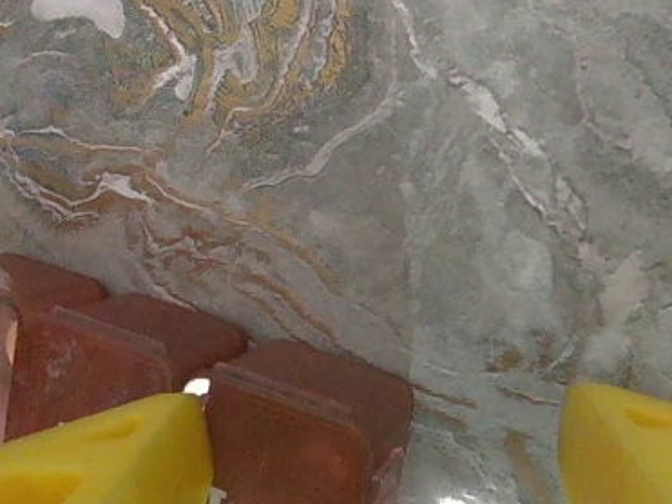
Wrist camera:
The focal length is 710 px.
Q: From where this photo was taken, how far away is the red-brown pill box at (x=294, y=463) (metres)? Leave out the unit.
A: 0.093
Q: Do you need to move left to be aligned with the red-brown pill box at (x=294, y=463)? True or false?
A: True.
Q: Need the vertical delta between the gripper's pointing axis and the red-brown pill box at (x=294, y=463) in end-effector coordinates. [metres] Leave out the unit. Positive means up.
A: -0.005
